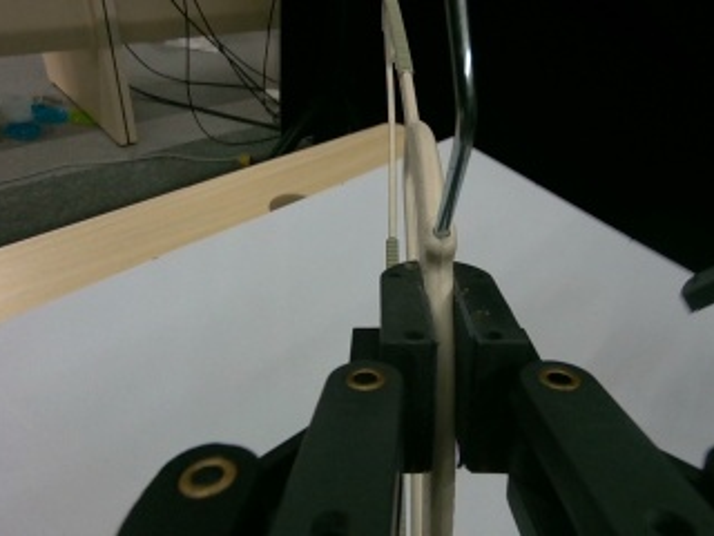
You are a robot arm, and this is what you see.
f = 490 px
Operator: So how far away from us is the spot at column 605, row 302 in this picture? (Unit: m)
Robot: 0.422 m
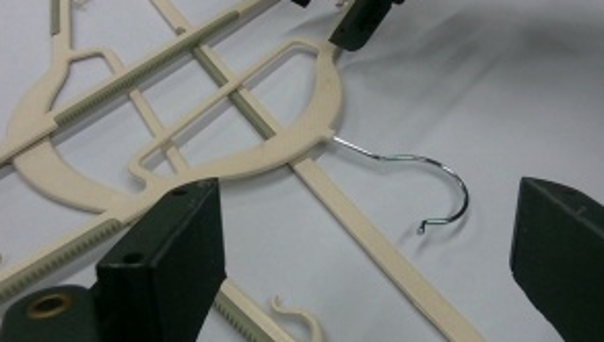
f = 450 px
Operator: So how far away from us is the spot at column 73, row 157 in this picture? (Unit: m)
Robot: 0.237 m
